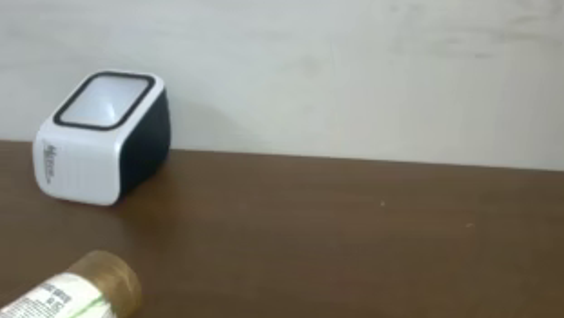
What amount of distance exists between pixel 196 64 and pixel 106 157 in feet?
0.502

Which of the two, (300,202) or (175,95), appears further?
(175,95)

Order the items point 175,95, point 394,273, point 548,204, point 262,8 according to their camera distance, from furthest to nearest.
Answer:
1. point 175,95
2. point 262,8
3. point 548,204
4. point 394,273

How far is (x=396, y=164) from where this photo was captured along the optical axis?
611 millimetres

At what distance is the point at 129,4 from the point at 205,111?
12.6 centimetres

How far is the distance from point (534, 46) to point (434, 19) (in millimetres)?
98

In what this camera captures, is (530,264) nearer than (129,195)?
Yes

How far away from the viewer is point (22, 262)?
1.503ft

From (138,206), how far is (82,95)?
124 mm

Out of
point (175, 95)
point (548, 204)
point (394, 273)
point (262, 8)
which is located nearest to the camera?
point (394, 273)

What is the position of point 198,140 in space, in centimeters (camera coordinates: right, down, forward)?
(-8.9, -1.8, 65.5)

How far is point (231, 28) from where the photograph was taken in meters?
0.601

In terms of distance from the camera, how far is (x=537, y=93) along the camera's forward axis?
568mm

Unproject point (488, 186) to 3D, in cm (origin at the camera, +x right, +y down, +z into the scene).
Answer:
(20.2, 2.7, 56.1)

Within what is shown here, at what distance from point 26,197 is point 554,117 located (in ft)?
1.681

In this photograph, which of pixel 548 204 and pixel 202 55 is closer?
pixel 548 204

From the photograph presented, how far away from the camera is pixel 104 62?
640 millimetres

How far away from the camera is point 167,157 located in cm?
64.2

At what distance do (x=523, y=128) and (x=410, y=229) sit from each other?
0.614 feet

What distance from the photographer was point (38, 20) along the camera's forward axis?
636 mm

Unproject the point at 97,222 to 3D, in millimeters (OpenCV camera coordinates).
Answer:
(-158, 56, 514)

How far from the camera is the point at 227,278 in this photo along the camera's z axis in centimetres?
42.9

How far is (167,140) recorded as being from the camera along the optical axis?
0.618 m
